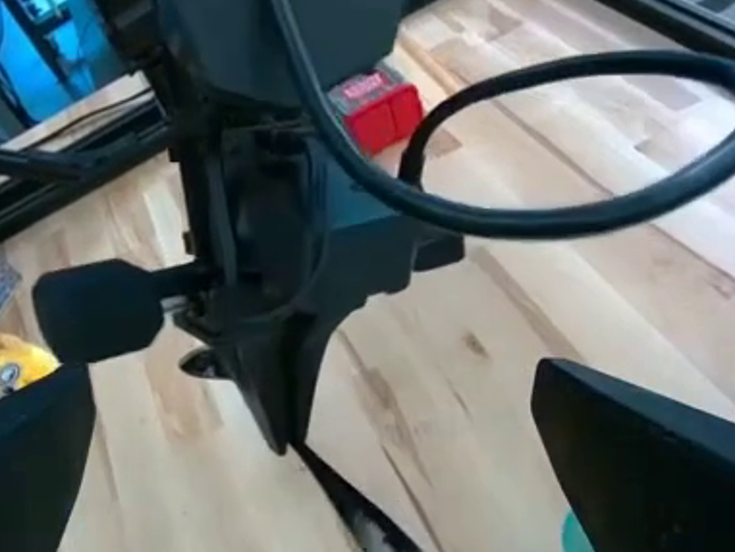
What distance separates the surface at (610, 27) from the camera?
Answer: About 0.573 metres.
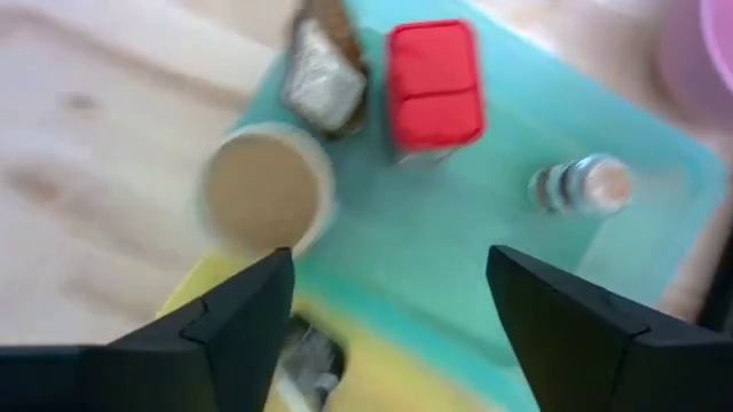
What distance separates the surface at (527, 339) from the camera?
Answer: About 0.087 metres.
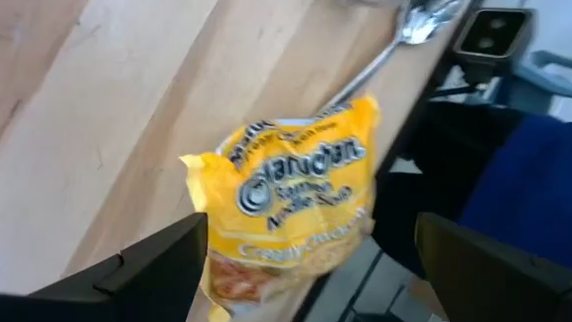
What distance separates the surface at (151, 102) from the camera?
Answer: About 0.156 metres.
